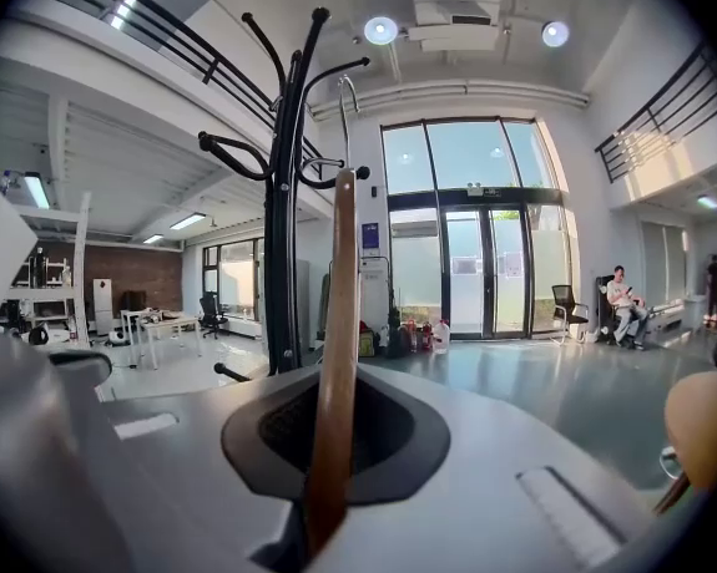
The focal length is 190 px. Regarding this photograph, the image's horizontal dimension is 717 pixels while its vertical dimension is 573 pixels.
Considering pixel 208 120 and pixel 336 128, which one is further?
pixel 336 128

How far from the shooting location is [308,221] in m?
3.366

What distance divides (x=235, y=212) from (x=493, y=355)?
503.1 cm

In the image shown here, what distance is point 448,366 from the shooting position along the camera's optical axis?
226.5 centimetres

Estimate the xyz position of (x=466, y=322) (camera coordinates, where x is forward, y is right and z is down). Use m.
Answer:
(3.022, 1.868, 0.630)

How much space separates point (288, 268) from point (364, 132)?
4.002m

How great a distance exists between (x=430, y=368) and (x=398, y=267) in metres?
1.680

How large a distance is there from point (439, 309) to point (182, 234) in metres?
6.445

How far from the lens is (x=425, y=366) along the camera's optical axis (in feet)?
7.620

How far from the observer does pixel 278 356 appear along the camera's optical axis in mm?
258

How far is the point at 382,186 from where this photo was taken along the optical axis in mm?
2977

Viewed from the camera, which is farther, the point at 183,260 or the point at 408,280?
the point at 183,260

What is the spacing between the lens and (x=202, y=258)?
4.283m

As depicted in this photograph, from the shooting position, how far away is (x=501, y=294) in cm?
284.2

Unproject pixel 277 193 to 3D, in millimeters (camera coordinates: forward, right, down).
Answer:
(246, -120, -137)

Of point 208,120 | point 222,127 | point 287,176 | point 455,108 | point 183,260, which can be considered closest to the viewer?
point 287,176

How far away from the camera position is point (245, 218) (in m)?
3.503

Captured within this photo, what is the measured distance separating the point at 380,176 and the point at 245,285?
3851 millimetres

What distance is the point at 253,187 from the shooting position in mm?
2294

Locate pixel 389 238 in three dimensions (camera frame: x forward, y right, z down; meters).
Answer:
(3.078, 0.527, -0.801)

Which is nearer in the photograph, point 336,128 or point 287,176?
point 287,176

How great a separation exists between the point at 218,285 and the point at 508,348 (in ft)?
20.779

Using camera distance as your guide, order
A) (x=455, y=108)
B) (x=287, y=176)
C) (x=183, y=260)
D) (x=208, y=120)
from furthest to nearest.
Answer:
(x=183, y=260) > (x=455, y=108) > (x=208, y=120) > (x=287, y=176)
